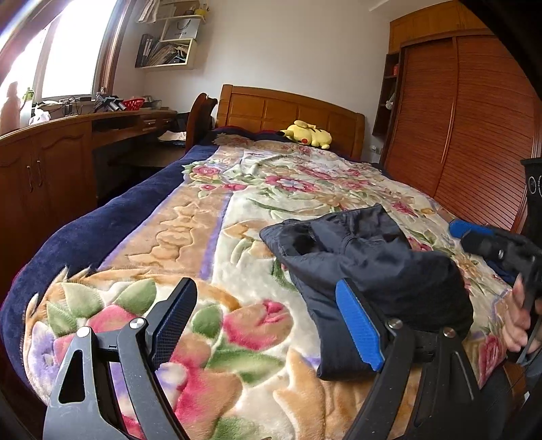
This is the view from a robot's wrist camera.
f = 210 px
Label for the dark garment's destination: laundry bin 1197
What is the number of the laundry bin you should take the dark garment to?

Bin 1197

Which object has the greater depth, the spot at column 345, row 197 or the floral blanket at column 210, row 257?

The spot at column 345, row 197.

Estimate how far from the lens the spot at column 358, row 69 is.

153.4 cm.

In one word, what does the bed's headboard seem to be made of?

Wood

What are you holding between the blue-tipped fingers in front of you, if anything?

You aren't holding anything; the fingers are open and empty.

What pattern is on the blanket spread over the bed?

Large flowers and leaves

